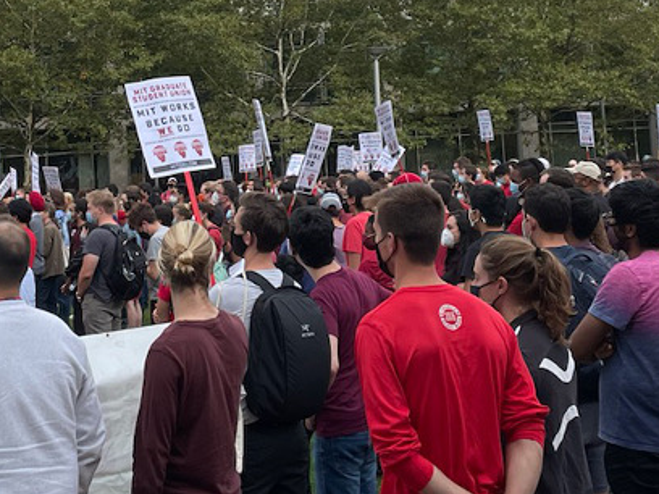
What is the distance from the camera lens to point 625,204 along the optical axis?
16.9ft

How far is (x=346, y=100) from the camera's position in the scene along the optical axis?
3725cm

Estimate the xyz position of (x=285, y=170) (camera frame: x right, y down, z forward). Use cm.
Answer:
(-151, -257, 3806)

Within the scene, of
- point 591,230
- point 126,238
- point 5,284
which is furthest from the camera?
point 126,238

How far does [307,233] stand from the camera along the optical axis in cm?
593

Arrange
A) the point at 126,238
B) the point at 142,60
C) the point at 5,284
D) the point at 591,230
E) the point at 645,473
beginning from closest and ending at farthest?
1. the point at 5,284
2. the point at 645,473
3. the point at 591,230
4. the point at 126,238
5. the point at 142,60

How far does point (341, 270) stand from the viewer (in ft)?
20.5

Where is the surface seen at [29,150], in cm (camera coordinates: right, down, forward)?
(-972, -311, 3638)

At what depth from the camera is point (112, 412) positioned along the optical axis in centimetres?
610

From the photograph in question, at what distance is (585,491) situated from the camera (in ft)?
15.1

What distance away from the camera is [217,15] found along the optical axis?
119 ft

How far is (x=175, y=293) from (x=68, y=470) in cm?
87

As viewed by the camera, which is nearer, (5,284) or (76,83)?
(5,284)

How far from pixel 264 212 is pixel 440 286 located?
6.39ft

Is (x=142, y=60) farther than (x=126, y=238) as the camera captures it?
Yes

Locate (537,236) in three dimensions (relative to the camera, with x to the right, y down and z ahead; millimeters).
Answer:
(1060, -57, 5944)

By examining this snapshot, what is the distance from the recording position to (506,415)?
3.96m

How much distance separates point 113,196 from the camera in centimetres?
1375

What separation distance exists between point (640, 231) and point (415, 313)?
1746 millimetres

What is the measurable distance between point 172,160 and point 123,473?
6.00 m

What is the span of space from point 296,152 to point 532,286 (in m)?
33.4

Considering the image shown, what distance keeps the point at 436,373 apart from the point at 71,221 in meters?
16.2
